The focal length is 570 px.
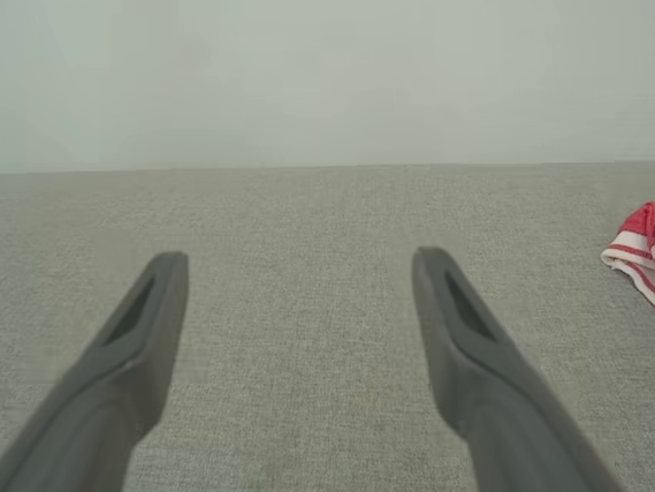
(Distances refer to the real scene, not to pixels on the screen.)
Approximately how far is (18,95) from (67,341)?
45.1 cm

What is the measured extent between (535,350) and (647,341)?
5.2 centimetres

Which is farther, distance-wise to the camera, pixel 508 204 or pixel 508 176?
pixel 508 176

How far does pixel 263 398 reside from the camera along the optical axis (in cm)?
24.1

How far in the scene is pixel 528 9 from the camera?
0.525m

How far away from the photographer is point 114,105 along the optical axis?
61.2 centimetres

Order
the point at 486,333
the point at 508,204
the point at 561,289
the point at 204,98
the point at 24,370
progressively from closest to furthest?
the point at 486,333
the point at 24,370
the point at 561,289
the point at 508,204
the point at 204,98

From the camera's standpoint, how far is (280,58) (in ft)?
1.868

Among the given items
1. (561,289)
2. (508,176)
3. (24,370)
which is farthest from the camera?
(508,176)

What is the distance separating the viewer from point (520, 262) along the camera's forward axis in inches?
12.40

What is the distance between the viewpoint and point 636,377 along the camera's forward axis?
241mm

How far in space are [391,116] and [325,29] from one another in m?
0.110

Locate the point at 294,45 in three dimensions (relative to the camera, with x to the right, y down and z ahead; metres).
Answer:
(-0.033, -0.199, 0.562)

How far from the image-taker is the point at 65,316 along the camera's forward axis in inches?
11.56

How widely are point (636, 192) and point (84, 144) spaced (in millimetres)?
553

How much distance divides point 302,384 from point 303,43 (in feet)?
1.339

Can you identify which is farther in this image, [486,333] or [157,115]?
[157,115]

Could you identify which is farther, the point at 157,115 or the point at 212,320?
the point at 157,115

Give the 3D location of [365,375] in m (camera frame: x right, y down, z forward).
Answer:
(0.017, 0.057, 0.249)

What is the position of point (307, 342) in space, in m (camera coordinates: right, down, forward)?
(-0.009, 0.045, 0.267)

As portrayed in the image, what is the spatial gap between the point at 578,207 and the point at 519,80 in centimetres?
23.6

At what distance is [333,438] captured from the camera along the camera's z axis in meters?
0.224

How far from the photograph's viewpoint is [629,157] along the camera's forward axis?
58.1 centimetres
